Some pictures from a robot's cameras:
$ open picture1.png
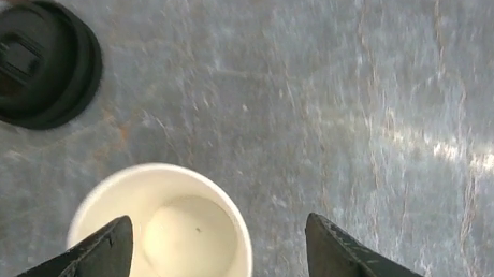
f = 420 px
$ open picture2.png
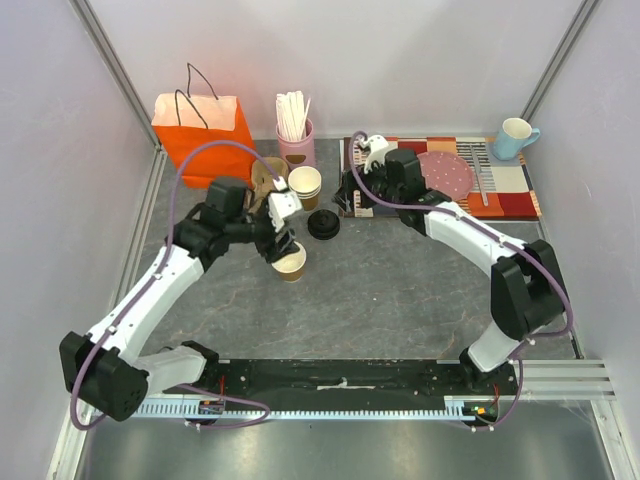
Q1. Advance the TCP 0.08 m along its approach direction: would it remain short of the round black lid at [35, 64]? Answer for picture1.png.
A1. yep

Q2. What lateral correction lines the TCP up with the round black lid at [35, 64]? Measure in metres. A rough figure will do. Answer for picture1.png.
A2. 0.12 m to the left

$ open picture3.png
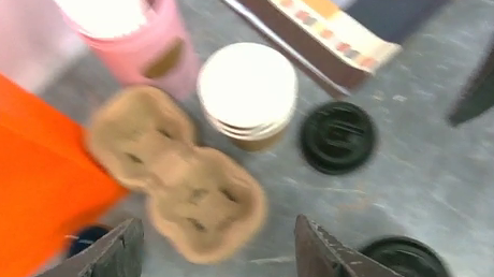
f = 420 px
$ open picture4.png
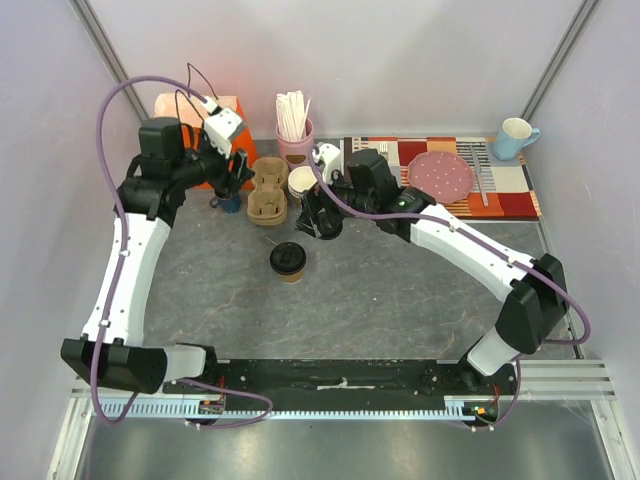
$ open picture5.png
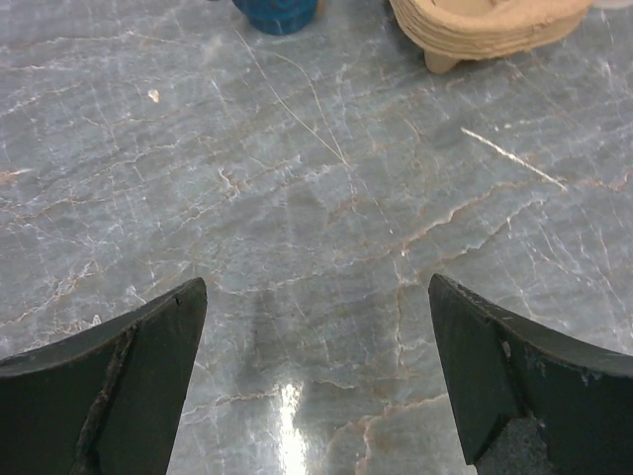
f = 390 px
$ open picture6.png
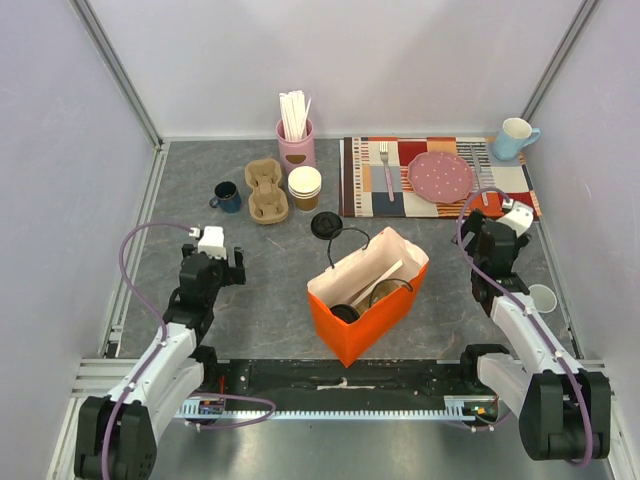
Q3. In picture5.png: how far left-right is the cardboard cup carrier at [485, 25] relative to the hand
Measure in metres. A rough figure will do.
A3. 0.08 m to the right

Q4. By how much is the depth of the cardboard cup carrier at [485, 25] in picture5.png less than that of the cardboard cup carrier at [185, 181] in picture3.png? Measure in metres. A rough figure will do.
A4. 0.26 m

